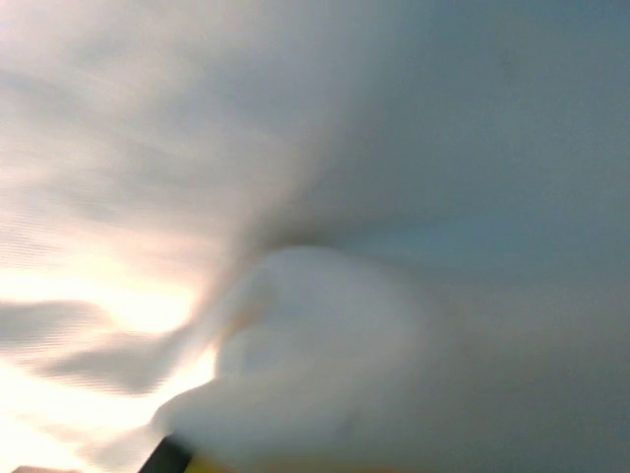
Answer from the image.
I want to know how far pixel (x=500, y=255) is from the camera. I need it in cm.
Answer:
The depth is 7.4cm.
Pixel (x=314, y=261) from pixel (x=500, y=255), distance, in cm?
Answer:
3.8cm or so.
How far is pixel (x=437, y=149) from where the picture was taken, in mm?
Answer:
It's roughly 67mm from the lens.
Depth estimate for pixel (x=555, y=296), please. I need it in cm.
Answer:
That's 7.3cm.
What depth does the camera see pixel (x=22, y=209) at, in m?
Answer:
Estimated at 0.109m.
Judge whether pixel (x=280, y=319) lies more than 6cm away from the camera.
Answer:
Yes
